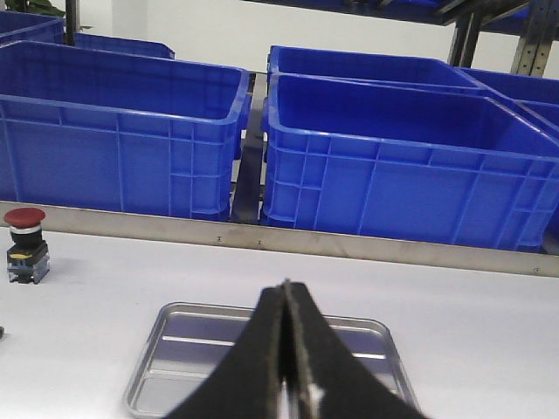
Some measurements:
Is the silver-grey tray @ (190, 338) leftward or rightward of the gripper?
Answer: left
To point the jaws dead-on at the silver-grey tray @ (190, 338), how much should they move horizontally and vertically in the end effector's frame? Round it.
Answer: 3 inches left / 8 inches down
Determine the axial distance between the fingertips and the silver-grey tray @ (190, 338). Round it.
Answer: 10 inches
